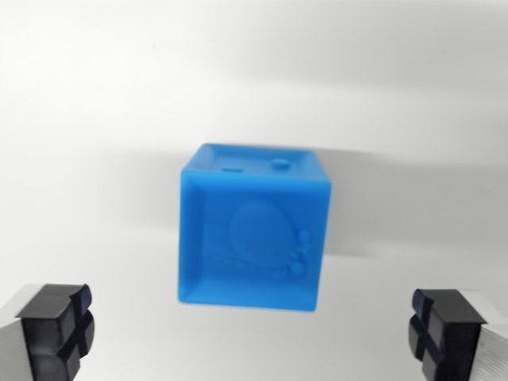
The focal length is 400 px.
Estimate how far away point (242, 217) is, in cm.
14.3
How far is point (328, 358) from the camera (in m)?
0.222
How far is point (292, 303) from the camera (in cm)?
15.2
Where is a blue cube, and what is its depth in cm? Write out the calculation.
Location: (255, 205)
Endpoints: (180, 222), (324, 231)
Size in pixels = √((324 - 180)² + (231 - 222)²) = 144 px
Actual size ≈ 5.2 cm
Depth = focal length × actual size / size in pixels = 400 × 5.2 / 144 = 14.4 cm
